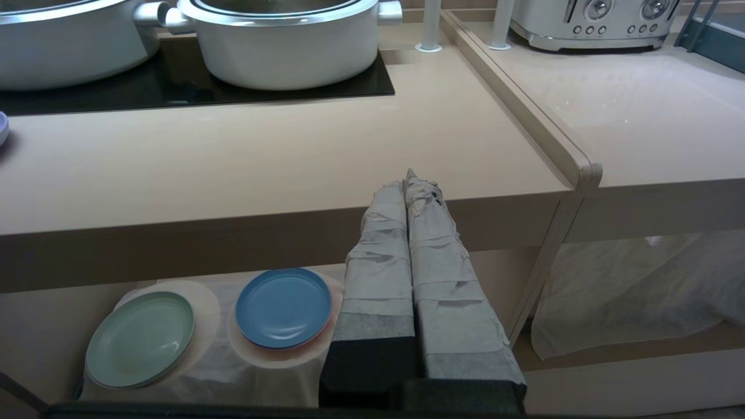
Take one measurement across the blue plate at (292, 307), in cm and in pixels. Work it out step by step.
Actual span: about 18.8 cm
Edge pixels: (236, 312), (331, 305)
Span in the image = sqrt((331 - 236)^2 + (312 - 305)^2) = 95 px
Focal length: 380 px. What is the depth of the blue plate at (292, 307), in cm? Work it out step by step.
Distance from the camera = focal length * actual span / span in the image = 380 * 18.8 / 95 = 75.2 cm
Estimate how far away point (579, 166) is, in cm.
40.7
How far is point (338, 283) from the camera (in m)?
0.803
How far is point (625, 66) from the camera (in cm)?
69.4
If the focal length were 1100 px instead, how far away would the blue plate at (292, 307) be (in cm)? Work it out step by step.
Distance from the camera = focal length * actual span / span in the image = 1100 * 18.8 / 95 = 217.7 cm
